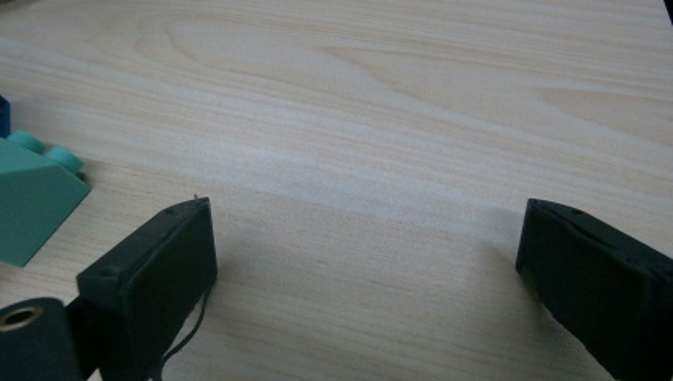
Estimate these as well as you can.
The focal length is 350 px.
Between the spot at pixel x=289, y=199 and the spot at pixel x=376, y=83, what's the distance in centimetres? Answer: 5.9 cm.
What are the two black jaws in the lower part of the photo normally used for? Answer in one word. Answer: Gripping
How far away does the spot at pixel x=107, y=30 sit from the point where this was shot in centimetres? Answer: 14.9 cm.
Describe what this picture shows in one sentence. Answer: Two black gripper jaws are open above a light wood-grain surface, with a teal studded toy block partly visible at the left edge.
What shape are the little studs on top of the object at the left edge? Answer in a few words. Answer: Short round cylinders
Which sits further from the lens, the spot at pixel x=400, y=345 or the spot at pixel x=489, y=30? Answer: The spot at pixel x=489, y=30.
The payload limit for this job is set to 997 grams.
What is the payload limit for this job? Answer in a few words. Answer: 997 grams
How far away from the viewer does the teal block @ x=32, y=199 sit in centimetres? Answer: 9.5 cm.
